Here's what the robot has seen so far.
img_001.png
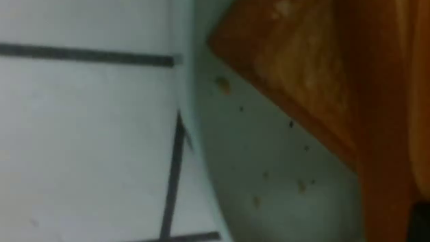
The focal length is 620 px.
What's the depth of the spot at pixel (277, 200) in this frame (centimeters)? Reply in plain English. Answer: The spot at pixel (277, 200) sits about 14.3cm away.
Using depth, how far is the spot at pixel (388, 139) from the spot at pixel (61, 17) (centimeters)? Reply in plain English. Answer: Roughly 6.3cm.
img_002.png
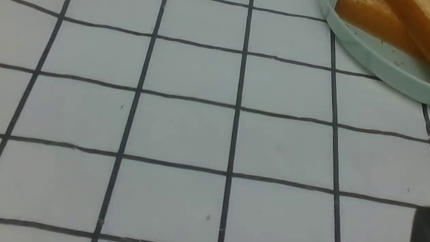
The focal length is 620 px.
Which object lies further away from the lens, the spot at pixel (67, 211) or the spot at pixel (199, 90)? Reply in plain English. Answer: The spot at pixel (199, 90) is farther.
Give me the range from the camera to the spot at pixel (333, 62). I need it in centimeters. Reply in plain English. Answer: Estimated at 32.3cm.
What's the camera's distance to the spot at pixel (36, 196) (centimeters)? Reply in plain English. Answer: Depth: 24.3cm.
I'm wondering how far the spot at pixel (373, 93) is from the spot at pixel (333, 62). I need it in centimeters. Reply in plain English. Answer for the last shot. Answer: That's roughly 2.7cm.
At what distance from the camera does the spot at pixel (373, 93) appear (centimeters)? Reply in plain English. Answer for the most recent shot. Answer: 31.2cm from the camera.
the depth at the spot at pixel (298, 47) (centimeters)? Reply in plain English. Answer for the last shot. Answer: Approximately 32.6cm.
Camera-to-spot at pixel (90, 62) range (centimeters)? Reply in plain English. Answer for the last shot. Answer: I'd say 29.4cm.
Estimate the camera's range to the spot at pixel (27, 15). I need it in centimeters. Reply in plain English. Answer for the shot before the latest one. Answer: The camera is 10.3cm from the spot at pixel (27, 15).
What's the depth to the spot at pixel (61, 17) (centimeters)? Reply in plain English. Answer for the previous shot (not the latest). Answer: 10.6cm, roughly.
